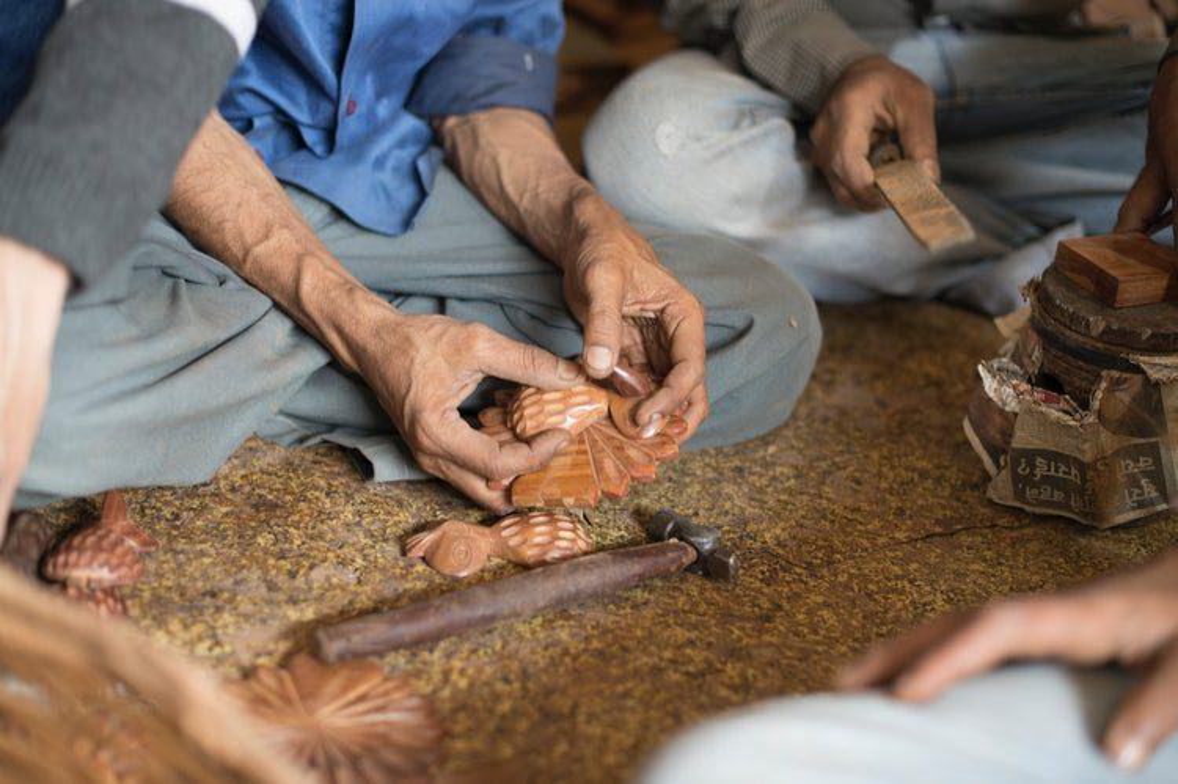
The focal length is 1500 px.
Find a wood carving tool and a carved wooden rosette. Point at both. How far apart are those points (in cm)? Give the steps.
Wood carving tool: pixel (531, 591), depth ≈ 108.5 cm
Carved wooden rosette: pixel (591, 443), depth ≈ 119.0 cm
Difference in the image plane ≈ 11.2 cm
Depth difference = 119.0 - 108.5 = 10.5 cm
Straight-line distance = √(difference in the image plane² + depth difference²) = √(11.2² + 10.5²) = 15.4 cm
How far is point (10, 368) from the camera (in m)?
0.898
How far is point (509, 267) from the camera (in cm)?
131.9
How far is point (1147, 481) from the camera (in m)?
1.222
